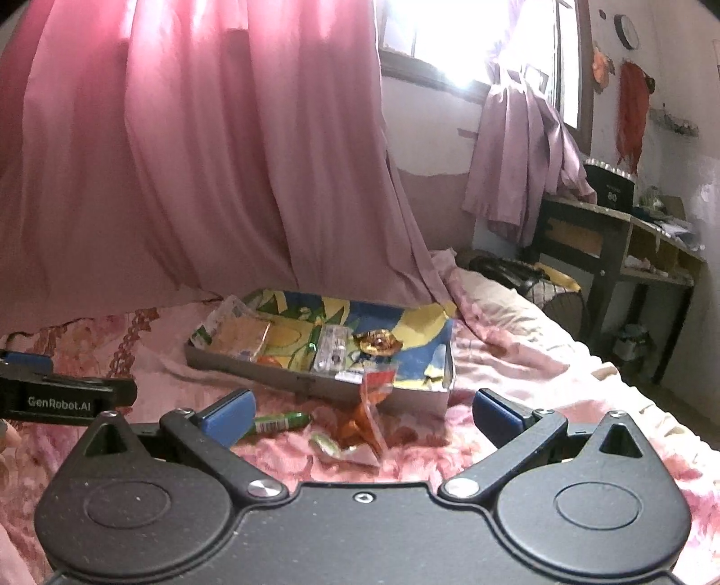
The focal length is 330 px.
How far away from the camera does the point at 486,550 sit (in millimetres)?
40

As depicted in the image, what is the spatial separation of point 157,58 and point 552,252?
111.4cm

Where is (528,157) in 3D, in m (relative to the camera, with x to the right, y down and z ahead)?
(0.460, -0.428, 0.793)

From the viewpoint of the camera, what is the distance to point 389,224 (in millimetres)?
703

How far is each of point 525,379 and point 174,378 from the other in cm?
50.4

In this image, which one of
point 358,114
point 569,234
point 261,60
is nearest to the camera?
point 261,60

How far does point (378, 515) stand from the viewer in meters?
0.050

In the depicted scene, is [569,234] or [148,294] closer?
[148,294]

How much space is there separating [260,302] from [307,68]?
0.503 m

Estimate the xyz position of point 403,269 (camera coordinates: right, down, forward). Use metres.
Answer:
(0.088, -0.092, 0.746)

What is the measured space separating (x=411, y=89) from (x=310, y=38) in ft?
0.980

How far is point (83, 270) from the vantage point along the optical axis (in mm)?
507

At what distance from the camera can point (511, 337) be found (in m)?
0.507

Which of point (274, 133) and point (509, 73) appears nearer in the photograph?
point (274, 133)

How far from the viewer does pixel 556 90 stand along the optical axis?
35.81 inches

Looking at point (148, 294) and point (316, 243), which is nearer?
point (148, 294)

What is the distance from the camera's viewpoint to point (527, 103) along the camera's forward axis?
748 mm

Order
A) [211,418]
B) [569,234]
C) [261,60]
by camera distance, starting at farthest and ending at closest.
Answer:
[569,234] → [261,60] → [211,418]

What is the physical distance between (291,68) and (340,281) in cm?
48.3

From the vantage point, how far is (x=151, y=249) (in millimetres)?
615

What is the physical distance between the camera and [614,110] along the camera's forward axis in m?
0.951

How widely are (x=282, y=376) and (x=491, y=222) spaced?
80.2 centimetres

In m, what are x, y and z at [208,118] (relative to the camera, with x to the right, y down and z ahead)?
(-0.312, -0.383, 0.541)
